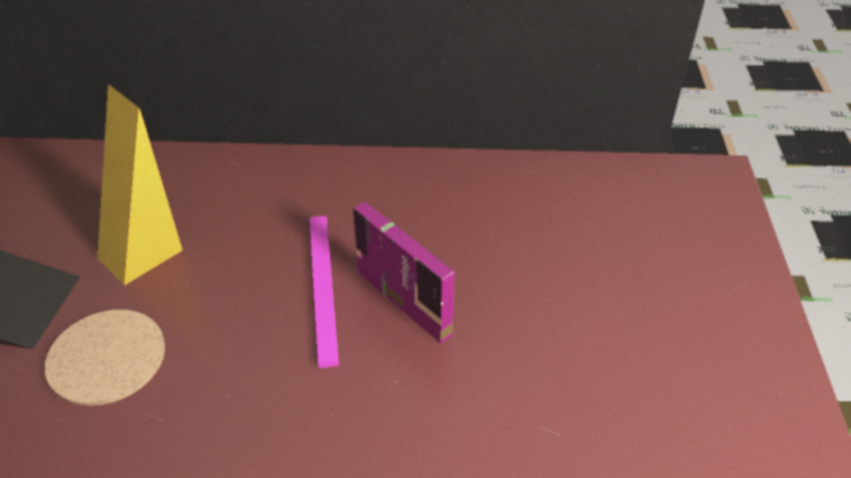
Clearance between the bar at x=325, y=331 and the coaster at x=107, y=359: 126 millimetres
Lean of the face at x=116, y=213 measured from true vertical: 21°
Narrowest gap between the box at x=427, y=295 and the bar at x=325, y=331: 24 millimetres
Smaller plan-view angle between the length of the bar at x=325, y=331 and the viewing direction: 8°
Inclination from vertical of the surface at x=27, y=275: 73°
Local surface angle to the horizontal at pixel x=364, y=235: 90°
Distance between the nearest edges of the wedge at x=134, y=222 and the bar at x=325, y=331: 119 millimetres
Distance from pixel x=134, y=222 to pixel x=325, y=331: 189 millimetres
